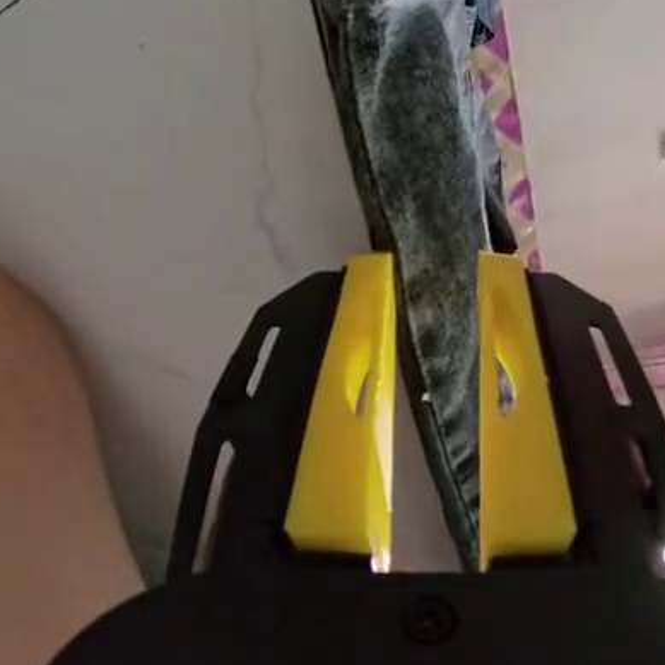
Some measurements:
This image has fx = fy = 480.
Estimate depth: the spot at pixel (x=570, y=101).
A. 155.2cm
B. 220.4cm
B. 220.4cm
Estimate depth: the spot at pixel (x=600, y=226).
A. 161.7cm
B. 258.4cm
B. 258.4cm
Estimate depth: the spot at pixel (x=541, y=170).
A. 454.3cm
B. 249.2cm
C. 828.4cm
B. 249.2cm
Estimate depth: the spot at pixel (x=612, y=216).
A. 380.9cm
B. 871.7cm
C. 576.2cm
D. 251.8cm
D. 251.8cm
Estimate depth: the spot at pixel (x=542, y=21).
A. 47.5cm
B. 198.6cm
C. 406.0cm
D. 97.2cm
B. 198.6cm
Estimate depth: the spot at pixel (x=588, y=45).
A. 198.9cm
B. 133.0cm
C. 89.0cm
A. 198.9cm
